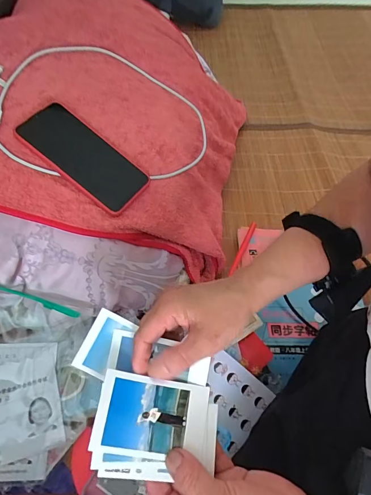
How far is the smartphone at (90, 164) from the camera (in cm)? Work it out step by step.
Edges: (32, 115), (133, 197)
True size across the line of sight ≈ 16.6 cm
Size in the image = sqrt((133 - 32)^2 + (197 - 115)^2) = 130 px
Focal length ≈ 330 px
Depth = focal length * true size / size in the image = 330 * 16.6 / 130 = 42.1 cm
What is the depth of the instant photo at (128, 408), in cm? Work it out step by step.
Edges: (97, 409), (205, 423)
True size across the line of sight ≈ 8.5 cm
Size in the image = sqrt((205 - 97)^2 + (423 - 409)^2) = 109 px
Depth = focal length * true size / size in the image = 330 * 8.5 / 109 = 25.7 cm
